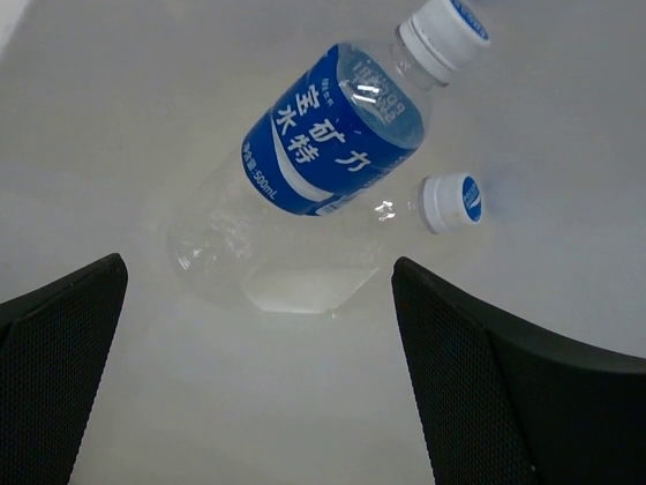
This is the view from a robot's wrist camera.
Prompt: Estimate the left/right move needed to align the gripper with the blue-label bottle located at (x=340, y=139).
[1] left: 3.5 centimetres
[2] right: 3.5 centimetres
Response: [2]

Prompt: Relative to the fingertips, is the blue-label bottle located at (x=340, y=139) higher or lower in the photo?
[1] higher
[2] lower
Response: [1]

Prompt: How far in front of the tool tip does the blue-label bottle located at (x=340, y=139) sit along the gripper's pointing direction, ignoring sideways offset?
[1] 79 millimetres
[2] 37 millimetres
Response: [1]

